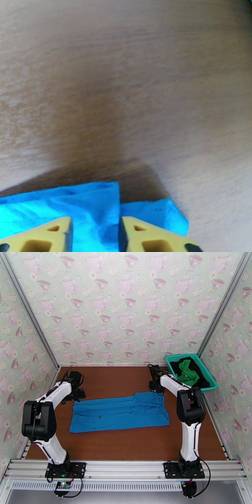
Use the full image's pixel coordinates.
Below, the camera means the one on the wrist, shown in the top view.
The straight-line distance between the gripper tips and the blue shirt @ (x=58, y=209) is four centimetres.
